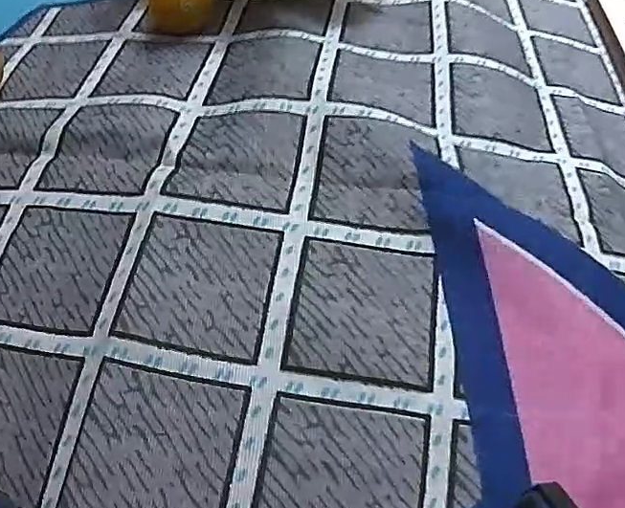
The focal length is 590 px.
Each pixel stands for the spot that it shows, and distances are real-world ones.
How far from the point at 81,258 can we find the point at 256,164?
54 mm

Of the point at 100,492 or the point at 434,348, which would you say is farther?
the point at 434,348

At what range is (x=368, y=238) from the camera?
15.0 cm

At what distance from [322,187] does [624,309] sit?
8.6cm

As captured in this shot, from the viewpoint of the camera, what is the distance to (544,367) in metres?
0.13

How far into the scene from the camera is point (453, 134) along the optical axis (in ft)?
0.57

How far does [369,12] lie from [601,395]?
166 millimetres

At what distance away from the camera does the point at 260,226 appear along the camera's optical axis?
149 millimetres

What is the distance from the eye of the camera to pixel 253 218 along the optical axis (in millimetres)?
150

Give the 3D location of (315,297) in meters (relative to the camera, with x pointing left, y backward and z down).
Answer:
(-0.001, -0.137, 0.010)

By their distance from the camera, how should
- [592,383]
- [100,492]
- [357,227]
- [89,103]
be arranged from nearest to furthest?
[100,492], [592,383], [357,227], [89,103]

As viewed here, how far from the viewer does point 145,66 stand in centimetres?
19.0

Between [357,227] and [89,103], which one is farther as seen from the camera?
[89,103]

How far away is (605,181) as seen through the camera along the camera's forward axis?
16.9 cm

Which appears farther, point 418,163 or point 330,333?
point 418,163

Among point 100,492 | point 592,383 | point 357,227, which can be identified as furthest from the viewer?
point 357,227

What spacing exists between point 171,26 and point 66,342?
0.13 m

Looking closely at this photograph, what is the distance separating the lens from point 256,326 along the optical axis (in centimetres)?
13.1

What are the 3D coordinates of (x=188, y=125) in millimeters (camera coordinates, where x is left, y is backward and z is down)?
(37, -171, -39)

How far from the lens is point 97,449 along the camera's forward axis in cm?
11.1

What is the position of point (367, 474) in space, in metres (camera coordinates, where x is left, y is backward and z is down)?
(-0.012, -0.113, 0.044)

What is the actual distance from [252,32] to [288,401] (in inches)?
5.52
